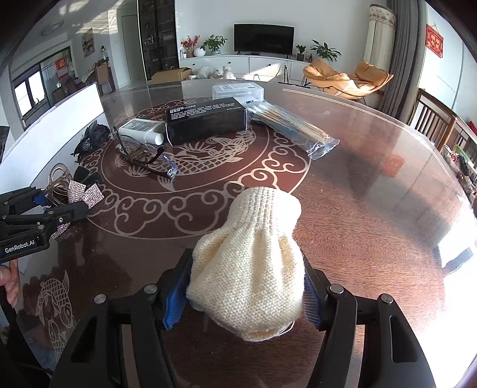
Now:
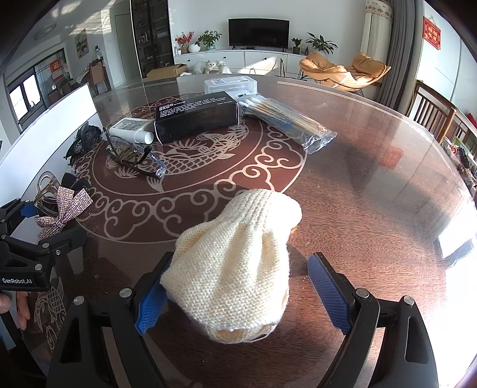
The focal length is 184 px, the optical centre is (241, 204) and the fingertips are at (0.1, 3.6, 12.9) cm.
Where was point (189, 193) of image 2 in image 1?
[200, 193]
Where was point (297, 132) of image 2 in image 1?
[302, 138]
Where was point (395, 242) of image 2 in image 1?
[393, 243]
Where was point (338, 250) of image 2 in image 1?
[340, 249]
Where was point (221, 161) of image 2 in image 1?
[230, 164]
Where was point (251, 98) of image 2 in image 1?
[258, 105]
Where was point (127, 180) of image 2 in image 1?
[137, 178]
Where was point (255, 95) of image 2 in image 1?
[261, 101]
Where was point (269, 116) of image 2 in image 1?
[276, 123]
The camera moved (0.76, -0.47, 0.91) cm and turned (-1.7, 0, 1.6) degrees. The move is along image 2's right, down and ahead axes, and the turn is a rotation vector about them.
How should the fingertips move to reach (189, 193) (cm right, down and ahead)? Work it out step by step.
Match in image 1: (200, 193)
Lens distortion: small
Without the rotation = (200, 193) rotated by (1.7, 0, -1.6) degrees = (200, 189)
Parallax in x = 200 - 189 = 11 px
Pixels from centre = 200 - 241 = -41 px
Depth = (focal length × move right - pixels from centre × move ahead) / parallax = (184 × 0.76 - (-41) × 0.91) / 11 = (139.84 - (-37.31)) / 11 = 177.15 / 11 = 16.1 cm
Right of the camera ≈ -4.7 cm
Down from the camera ≈ -1.0 cm
From the fingertips = (right, down, depth) - fingertips = (-4.7, -1.0, 16.1) - (0.1, 3.6, 12.9) = (-4.8, -4.6, 3.2) cm
Would closing now pinch that exact spot? no
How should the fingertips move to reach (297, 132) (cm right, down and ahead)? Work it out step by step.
Match in image 1: (302, 138)
Lens distortion: small
Without the rotation = (302, 138) rotated by (1.7, 0, -1.6) degrees = (301, 130)
Parallax in x = 301 - 297 = 4 px, too small to triangulate
Depth ≈ 20.8 cm
Right of the camera ≈ 7.0 cm
Down from the camera ≈ -9.0 cm
From the fingertips = (right, down, depth) - fingertips = (7.0, -9.0, 20.8) - (0.1, 3.6, 12.9) = (6.9, -12.6, 7.9) cm
Would closing now pinch that exact spot? no
